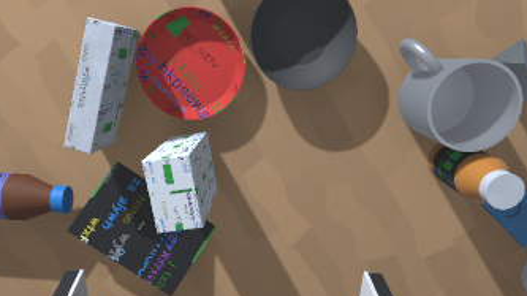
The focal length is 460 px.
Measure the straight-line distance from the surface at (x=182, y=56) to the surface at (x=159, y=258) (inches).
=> 9 in
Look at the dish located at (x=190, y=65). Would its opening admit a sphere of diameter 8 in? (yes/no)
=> no
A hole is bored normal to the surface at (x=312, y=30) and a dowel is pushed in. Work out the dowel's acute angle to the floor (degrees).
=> 90 deg
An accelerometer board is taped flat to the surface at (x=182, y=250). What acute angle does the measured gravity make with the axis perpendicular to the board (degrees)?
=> 24 deg
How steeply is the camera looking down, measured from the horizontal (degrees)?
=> 79 deg
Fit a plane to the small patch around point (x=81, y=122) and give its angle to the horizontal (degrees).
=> 0 deg
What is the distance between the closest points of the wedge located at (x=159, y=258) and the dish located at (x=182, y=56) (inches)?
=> 3 in
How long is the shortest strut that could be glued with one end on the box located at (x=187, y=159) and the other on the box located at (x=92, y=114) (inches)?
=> 2 in
